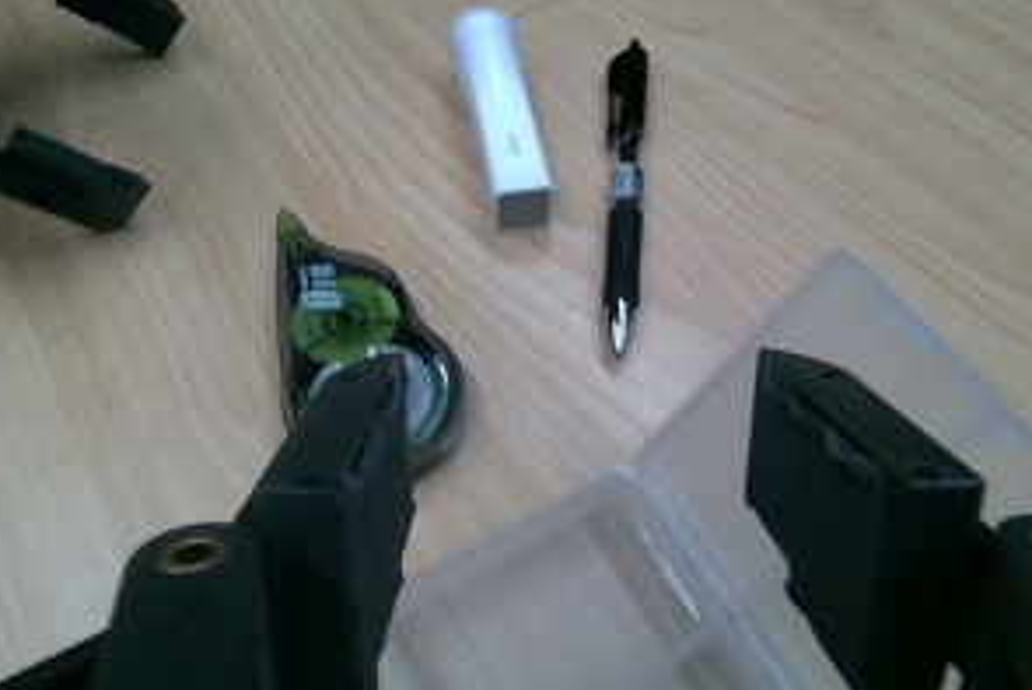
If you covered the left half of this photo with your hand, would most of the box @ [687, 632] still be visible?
Yes.

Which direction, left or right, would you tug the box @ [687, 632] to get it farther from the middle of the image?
Right.

